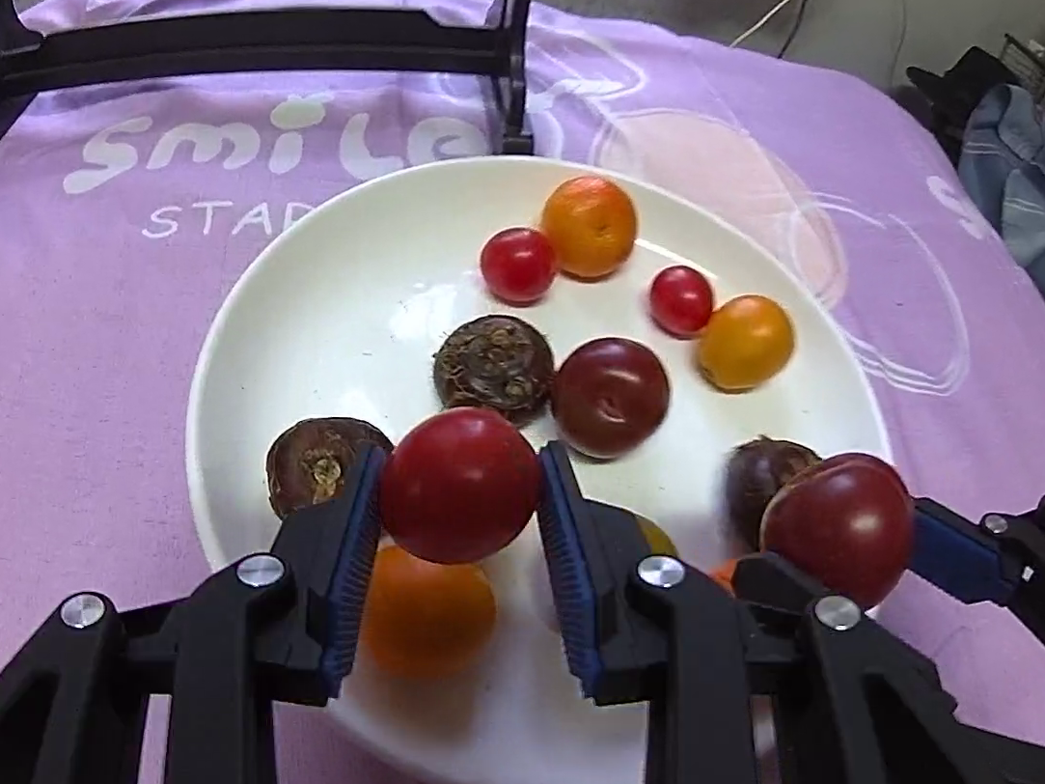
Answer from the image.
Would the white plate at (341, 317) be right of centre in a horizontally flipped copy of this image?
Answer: Yes
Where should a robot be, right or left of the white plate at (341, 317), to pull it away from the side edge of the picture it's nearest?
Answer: Right
